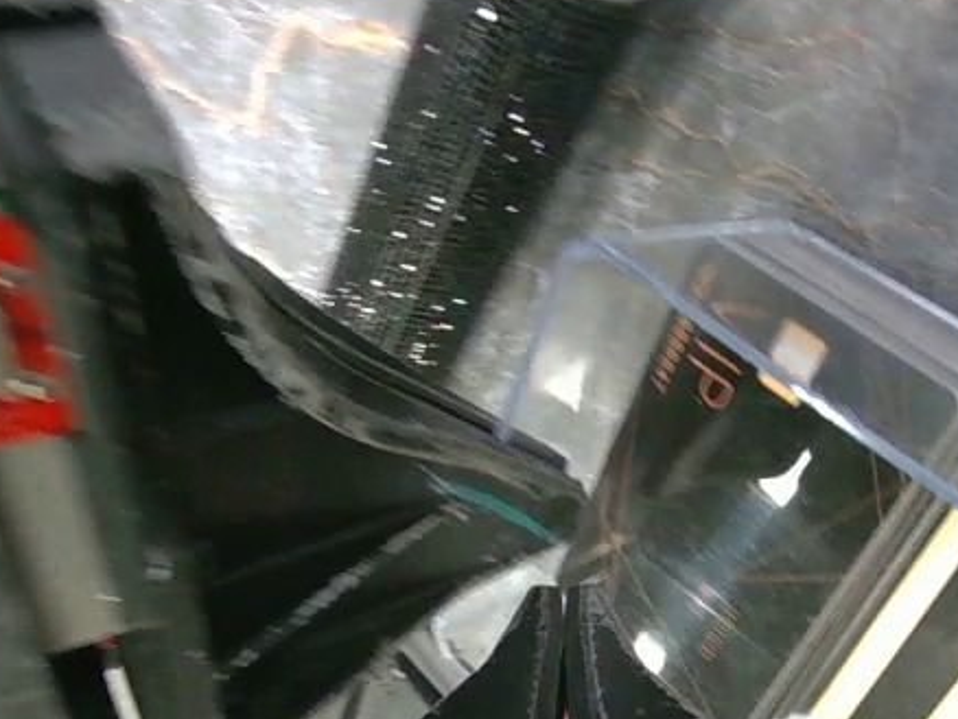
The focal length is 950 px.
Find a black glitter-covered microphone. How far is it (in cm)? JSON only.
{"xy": [523, 27], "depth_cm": 16.9}
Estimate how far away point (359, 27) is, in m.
0.25
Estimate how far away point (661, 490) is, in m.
0.18
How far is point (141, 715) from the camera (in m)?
0.12
